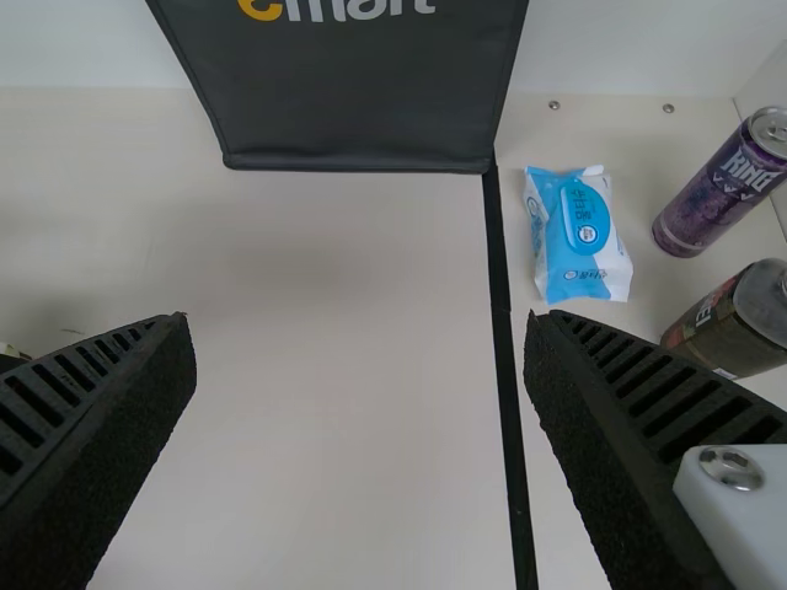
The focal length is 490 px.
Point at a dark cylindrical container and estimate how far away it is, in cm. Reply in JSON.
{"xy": [733, 332], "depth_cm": 35.2}
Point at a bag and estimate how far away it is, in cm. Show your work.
Pixel: (310, 85)
Edge pixels: (194, 86), (506, 86)
Size in the image = 506 - 194 = 312 px
Actual size ≈ 28.7 cm
Distance from the camera = focal length · actual size / size in the image = 490 · 28.7 / 312 = 45.1 cm
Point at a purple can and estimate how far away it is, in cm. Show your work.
Pixel: (747, 166)
Edge pixels: (707, 162), (753, 207)
Size in the image = √((753 - 707)² + (207 - 162)²) = 64 px
Actual size ≈ 5.4 cm
Distance from the camera = focal length · actual size / size in the image = 490 · 5.4 / 64 = 41.3 cm
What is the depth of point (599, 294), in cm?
45.5
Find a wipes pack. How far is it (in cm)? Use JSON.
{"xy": [583, 261], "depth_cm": 44.0}
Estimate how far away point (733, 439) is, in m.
0.069
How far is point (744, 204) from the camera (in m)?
0.410
